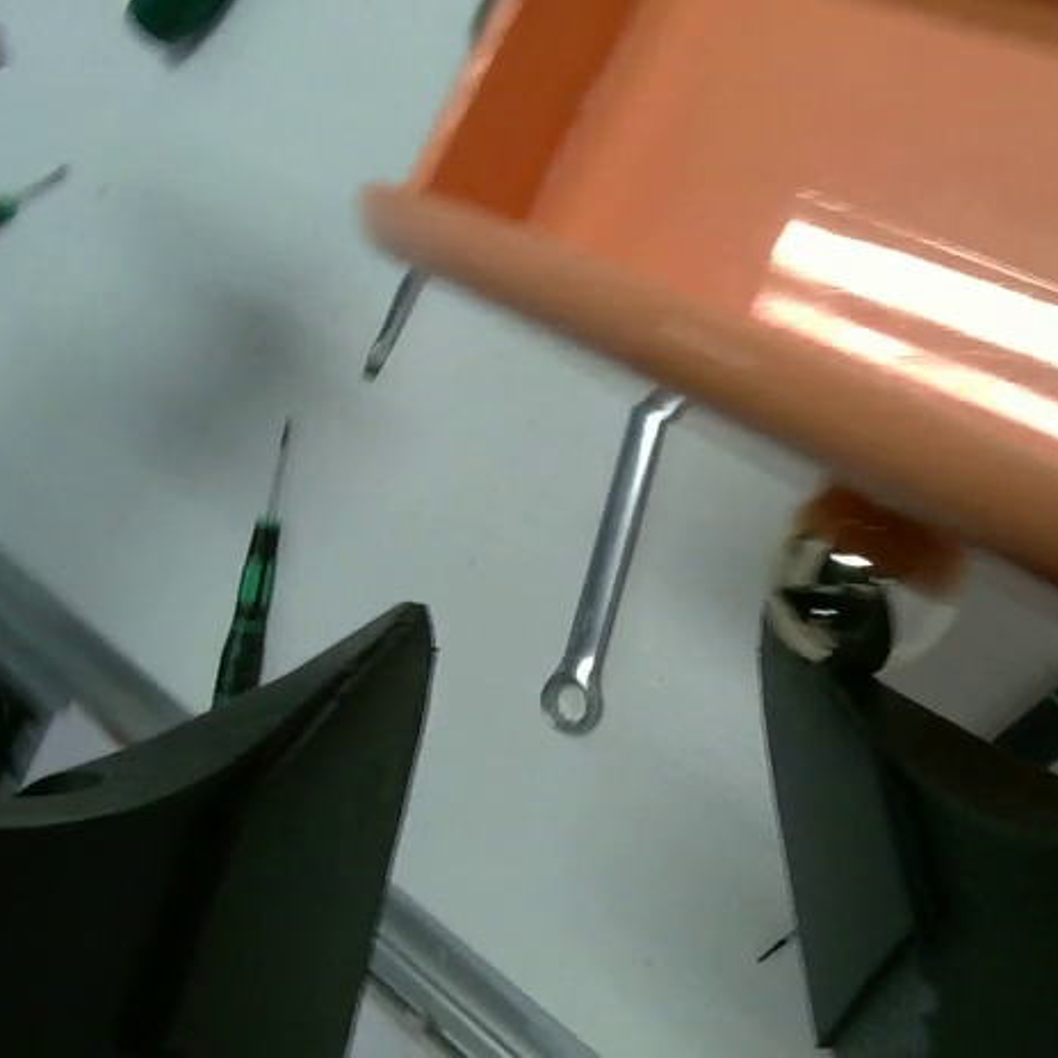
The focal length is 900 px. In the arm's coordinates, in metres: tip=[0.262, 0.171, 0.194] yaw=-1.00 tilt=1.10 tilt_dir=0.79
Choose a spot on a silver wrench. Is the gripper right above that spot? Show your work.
Silver wrench: pixel (573, 703)
Spot straight below the gripper: (818, 654)
Offset right in the picture ≈ -0.096 m
Offset up in the picture ≈ -0.019 m
Picture right, in the arm's axes = (cos(yaw), sin(yaw)) = (cos(-1.00), sin(-1.00)) = (0.540, -0.841)
Picture up, in the arm's axes = (-sin(yaw), cos(yaw)) = (0.841, 0.540)
Move = offset right · picture right + offset up · picture up = -0.096 · (0.540, -0.841) + (-0.019) · (0.841, 0.540) = (-0.068, 0.070) m
Target = tip + move = (0.262, 0.171) + (-0.068, 0.070) = (0.194, 0.241) m
Length of the move = √((-0.068)² + 0.070²) = 0.098 m
Lined up (within 0.02 m)? 0.098 ≥ 0.02, so no
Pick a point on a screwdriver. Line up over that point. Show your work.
Screwdriver: pixel (238, 671)
Spot straight below the gripper: (818, 654)
Offset right in the picture ≈ -0.264 m
Offset up in the picture ≈ -0.008 m
Picture right, in the arm's axes = (cos(yaw), sin(yaw)) = (cos(-1.00), sin(-1.00)) = (0.540, -0.841)
Picture up, in the arm's axes = (-sin(yaw), cos(yaw)) = (0.841, 0.540)
Move = offset right · picture right + offset up · picture up = -0.264 · (0.540, -0.841) + (-0.008) · (0.841, 0.540) = (-0.149, 0.218) m
Target = tip + move = (0.262, 0.171) + (-0.149, 0.218) = (0.113, 0.389) m
Length of the move = √((-0.149)² + 0.218²) = 0.264 m
Lined up before moving (within 0.02 m)? 0.264 ≥ 0.02, so no
